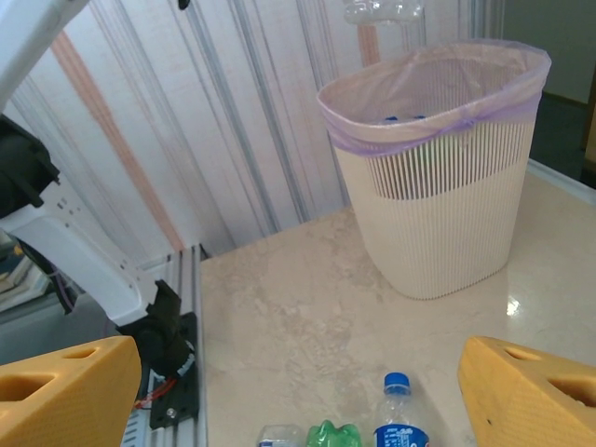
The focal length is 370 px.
- the depth at the blue-capped bottle at x=399, y=427? A rough figure will do. Spell it out.
- Thirty-eight centimetres
- Could you estimate how far the bin at x=447, y=185 is from the camera? A rough figure will do. Spell it out.
- Forty-three centimetres
- Give me the range from the camera to the surface at x=398, y=390. A rough figure will do. Spell it out.
- Forty-three centimetres
- Which is nearer to us in this shot, the surface at x=98, y=285 or the surface at x=202, y=355?
- The surface at x=98, y=285
- Pick the nearer of the surface at x=416, y=330 and the surface at x=50, y=345.
- The surface at x=416, y=330
- From where this photo was taken, how far away is the surface at x=485, y=420? A rough figure will do. Spell it out.
- Eight centimetres
- the depth at the surface at x=297, y=75? A rough figure will do. Spell it out.
- Seventy-two centimetres
- Distance between the surface at x=50, y=345 and the blue-capped bottle at x=399, y=427 please
A rough figure will do. Spell it out.
- Sixty-nine centimetres
